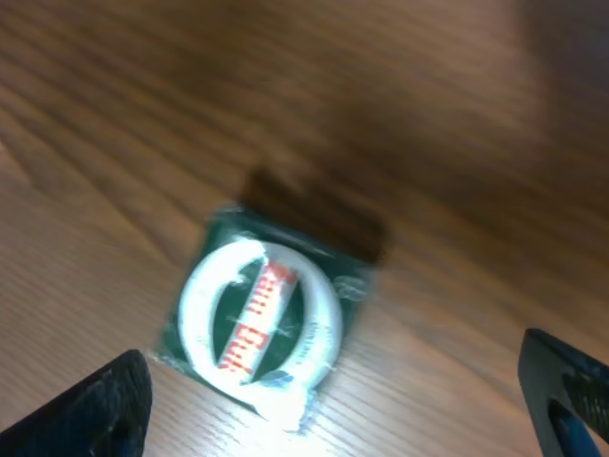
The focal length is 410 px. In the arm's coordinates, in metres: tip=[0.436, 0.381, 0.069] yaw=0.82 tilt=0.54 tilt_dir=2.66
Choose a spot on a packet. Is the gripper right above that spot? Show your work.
Packet: pixel (277, 290)
Spot straight below the gripper: (343, 342)
Offset right in the picture: about -0.023 m
Offset up in the picture: about 0.017 m
Picture right, in the arm's axes = (cos(yaw), sin(yaw)) = (cos(0.82), sin(0.82)) = (0.682, 0.731)
Picture up, in the arm's axes = (-sin(yaw), cos(yaw)) = (-0.731, 0.682)
Move = offset right * picture right + offset up * picture up = -0.023 * (0.682, 0.731) + 0.017 * (-0.731, 0.682) = (-0.028, -0.005) m
Goal = tip + move = (0.436, 0.381) + (-0.028, -0.005) = (0.408, 0.376) m
Distance to move = sqrt((-0.028)^2 + (-0.005)^2) = 0.028 m
Lined up (within 0.02 m)? 0.028 >= 0.02, so no
